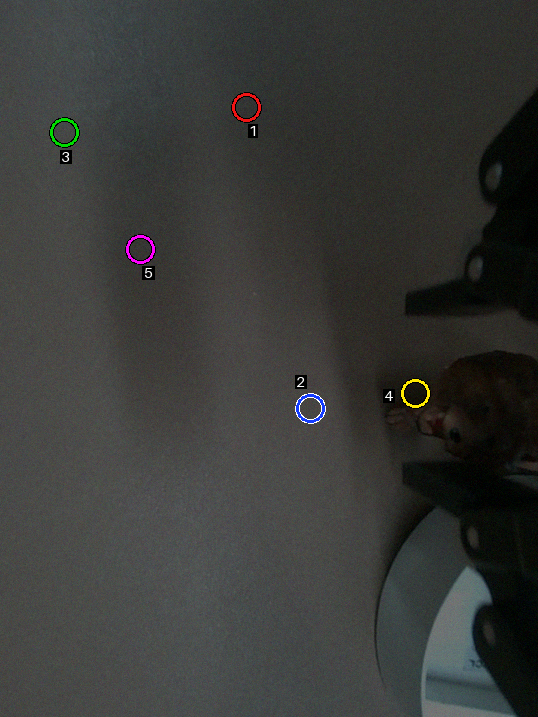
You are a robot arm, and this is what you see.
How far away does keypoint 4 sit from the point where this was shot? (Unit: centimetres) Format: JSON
{"estimate_cm": 19.8}
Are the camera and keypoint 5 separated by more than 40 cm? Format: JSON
{"estimate": false}
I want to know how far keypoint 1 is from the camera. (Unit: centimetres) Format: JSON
{"estimate_cm": 18.7}
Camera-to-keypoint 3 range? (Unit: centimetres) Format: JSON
{"estimate_cm": 17.6}
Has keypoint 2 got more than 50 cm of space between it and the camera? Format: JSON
{"estimate": false}
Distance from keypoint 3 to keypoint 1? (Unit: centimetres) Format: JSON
{"estimate_cm": 6.6}
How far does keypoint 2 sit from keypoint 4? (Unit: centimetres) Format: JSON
{"estimate_cm": 4.2}
